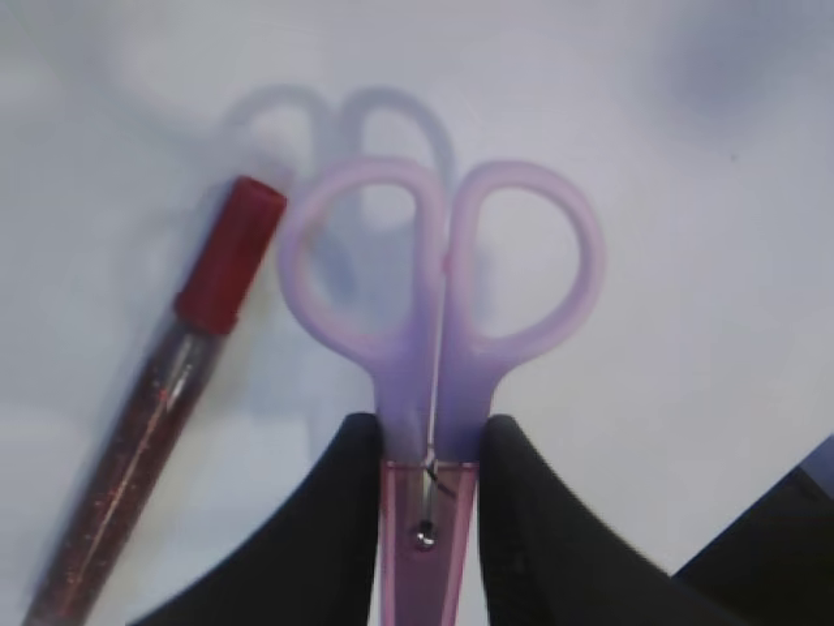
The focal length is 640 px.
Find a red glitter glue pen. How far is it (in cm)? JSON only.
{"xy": [177, 368], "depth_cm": 13.9}
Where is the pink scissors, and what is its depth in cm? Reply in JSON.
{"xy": [430, 466], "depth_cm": 11.5}
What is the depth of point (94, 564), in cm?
15.3
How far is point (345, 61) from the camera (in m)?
0.132
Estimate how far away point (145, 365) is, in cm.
14.2
